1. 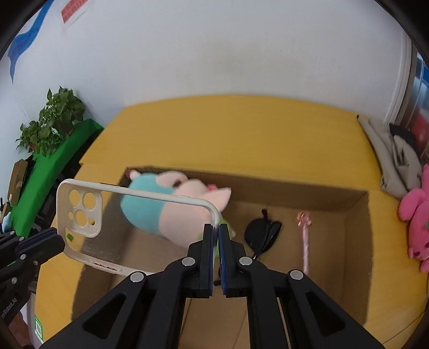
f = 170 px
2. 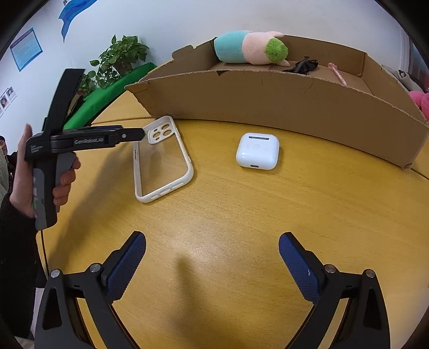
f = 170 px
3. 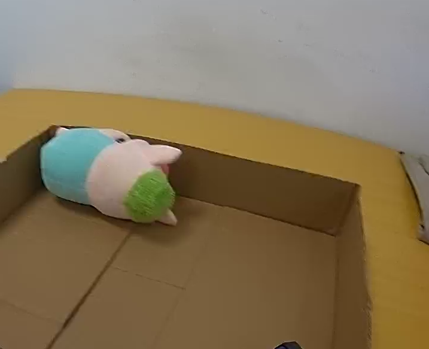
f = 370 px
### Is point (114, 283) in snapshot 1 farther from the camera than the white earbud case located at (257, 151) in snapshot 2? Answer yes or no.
yes

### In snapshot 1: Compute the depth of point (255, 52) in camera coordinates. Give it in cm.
40.7 cm

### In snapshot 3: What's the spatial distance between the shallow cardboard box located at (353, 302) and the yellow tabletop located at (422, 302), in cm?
16.4 cm

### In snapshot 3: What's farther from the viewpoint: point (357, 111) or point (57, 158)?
point (357, 111)

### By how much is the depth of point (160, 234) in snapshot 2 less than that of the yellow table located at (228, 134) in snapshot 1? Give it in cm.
28.1 cm

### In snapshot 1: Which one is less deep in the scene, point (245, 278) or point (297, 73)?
point (245, 278)

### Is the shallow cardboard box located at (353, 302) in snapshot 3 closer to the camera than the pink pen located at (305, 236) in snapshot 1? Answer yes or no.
no

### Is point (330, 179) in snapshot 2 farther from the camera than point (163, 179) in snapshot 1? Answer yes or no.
no

